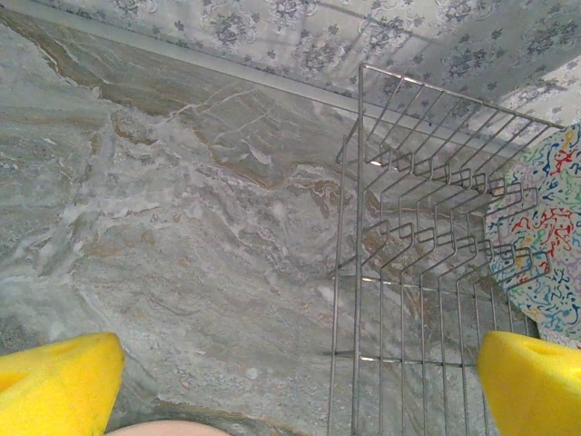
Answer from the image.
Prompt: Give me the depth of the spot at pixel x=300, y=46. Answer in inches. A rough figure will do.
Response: 17

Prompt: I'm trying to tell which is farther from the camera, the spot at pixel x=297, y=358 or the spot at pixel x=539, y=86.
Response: spot at pixel x=539, y=86

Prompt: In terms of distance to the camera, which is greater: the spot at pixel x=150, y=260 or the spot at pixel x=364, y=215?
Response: spot at pixel x=364, y=215

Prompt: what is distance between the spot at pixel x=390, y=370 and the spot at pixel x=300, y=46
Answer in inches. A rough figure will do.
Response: 16

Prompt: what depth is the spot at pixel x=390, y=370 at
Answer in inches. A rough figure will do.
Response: 15

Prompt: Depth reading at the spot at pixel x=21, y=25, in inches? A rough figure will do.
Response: 15

